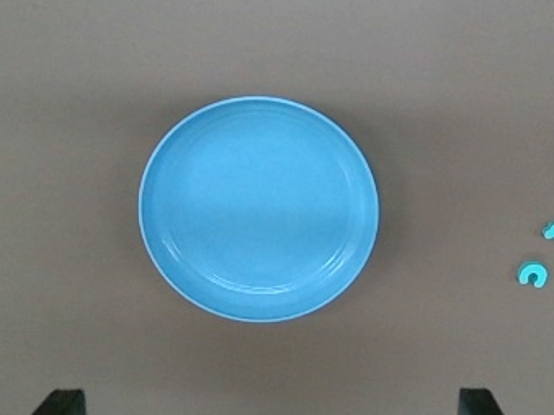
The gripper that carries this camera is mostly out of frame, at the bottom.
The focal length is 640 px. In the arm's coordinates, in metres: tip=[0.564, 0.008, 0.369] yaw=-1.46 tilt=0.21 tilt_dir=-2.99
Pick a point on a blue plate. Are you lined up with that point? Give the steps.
Blue plate: at (260, 196)
Where the gripper would land: (295, 110)
Gap right in the image: about -0.033 m
Gap up in the image: about -0.077 m
Image right, in the arm's axes = (cos(yaw), sin(yaw)) = (cos(-1.46), sin(-1.46)) = (0.111, -0.994)
Image up, in the arm's axes = (-sin(yaw), cos(yaw)) = (0.994, 0.111)
Move = gap right * image right + gap up * image up = -0.033 * (0.111, -0.994) + (-0.077) * (0.994, 0.111) = (-0.080, 0.024) m
New position = tip + move = (0.564, 0.008) + (-0.080, 0.024) = (0.484, 0.032) m
Distance to move = sqrt((-0.080)^2 + 0.024^2) = 0.084 m
Lined up (within 0.02 m)? 0.084 >= 0.02, so no
